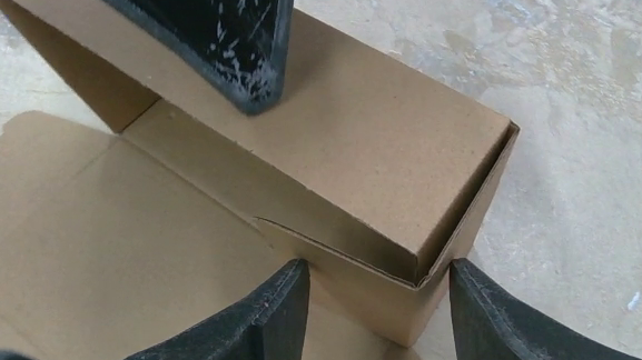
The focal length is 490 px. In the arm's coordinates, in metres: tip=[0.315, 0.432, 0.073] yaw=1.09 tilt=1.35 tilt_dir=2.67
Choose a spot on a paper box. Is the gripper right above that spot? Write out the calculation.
Paper box: at (358, 171)
Where the gripper would land: (377, 267)
Error right in the image ≈ -0.003 m
Error up in the image ≈ 0.014 m
Image right, in the arm's axes = (cos(yaw), sin(yaw)) = (cos(1.09), sin(1.09)) = (0.462, 0.887)
Image up, in the arm's axes = (-sin(yaw), cos(yaw)) = (-0.887, 0.462)
Move = error right × image right + error up × image up = -0.003 × (0.462, 0.887) + 0.014 × (-0.887, 0.462) = (-0.014, 0.004) m
New position = tip + move = (0.315, 0.432) + (-0.014, 0.004) = (0.301, 0.436) m
Distance to move = √((-0.014)² + 0.004²) = 0.015 m
Lined up (within 0.02 m)? 0.015 < 0.02, so yes
